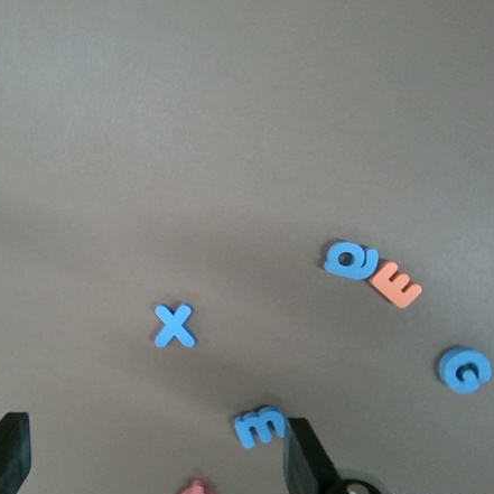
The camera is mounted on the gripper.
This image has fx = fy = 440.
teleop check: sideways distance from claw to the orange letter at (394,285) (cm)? 15.5 cm to the right
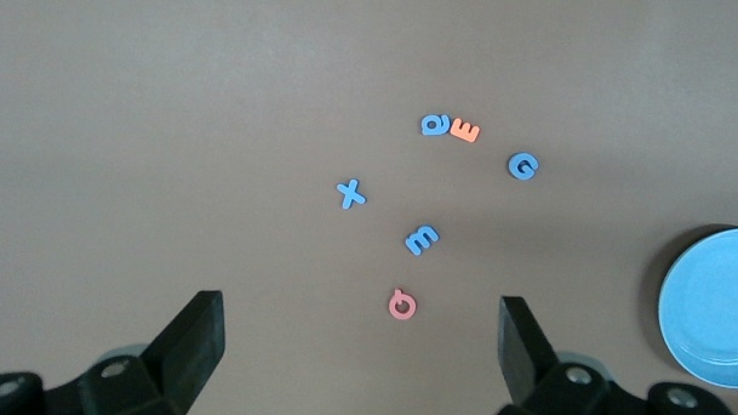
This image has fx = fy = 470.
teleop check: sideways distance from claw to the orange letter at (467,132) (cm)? 10.0 cm to the right
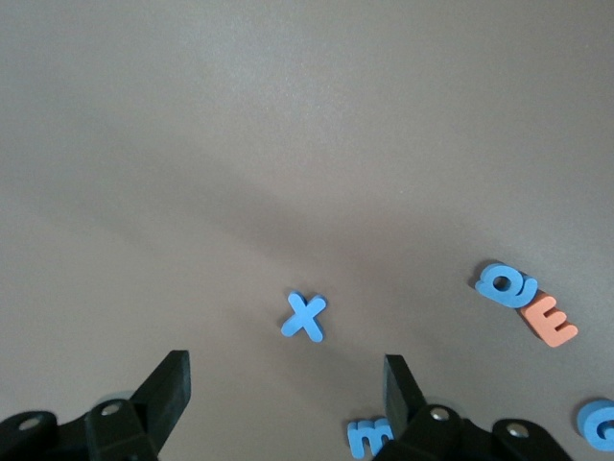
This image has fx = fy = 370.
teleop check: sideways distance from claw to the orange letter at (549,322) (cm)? 16.3 cm to the right
